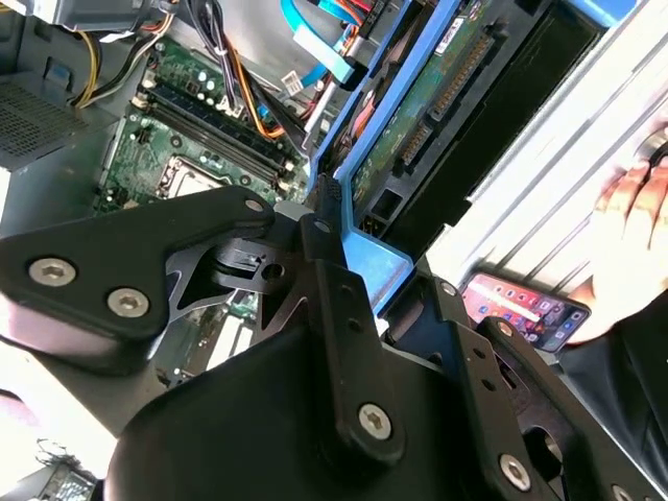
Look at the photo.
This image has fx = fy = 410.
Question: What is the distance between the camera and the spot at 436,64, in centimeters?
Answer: About 12.1 centimeters

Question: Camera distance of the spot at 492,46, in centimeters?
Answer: About 10.5 centimeters

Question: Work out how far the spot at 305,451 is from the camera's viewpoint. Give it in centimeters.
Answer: About 6.2 centimeters

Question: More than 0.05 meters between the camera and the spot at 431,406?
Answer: Yes

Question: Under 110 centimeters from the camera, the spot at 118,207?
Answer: Yes

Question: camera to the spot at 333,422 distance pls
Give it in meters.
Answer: About 0.062 meters

